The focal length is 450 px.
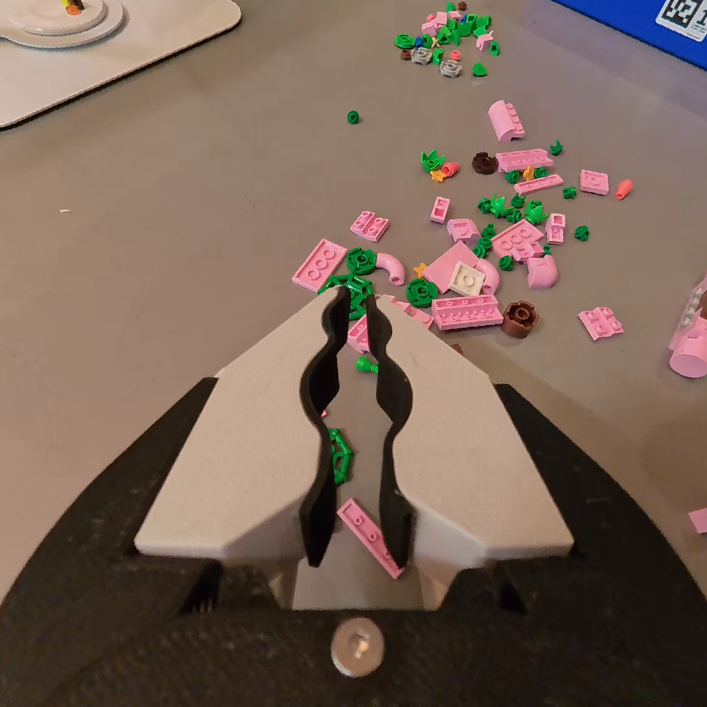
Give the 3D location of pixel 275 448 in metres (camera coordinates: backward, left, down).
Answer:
(-0.081, 0.014, 0.017)

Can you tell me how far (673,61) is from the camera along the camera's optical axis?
0.357 meters

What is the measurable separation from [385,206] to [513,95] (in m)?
0.157

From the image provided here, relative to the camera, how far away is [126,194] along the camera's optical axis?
0.256m

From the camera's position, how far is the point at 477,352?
216mm

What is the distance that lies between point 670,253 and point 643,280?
3.0cm

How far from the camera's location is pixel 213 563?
6.4 centimetres

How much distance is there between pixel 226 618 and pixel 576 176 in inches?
12.36

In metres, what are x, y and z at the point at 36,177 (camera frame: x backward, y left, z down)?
(-0.259, 0.181, -0.101)

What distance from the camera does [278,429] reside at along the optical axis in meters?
0.085

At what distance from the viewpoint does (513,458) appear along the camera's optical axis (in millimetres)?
78

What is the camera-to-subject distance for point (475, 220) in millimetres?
259

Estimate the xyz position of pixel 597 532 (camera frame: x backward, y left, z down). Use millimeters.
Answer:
(-66, -36, 27)

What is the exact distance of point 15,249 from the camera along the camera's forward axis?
0.233 m

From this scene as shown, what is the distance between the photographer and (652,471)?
191mm
